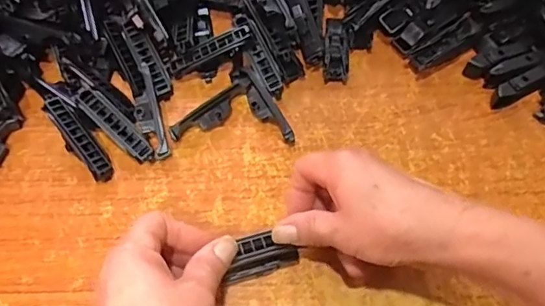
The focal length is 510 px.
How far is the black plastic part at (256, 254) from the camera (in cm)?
36.2
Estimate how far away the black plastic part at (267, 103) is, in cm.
42.7
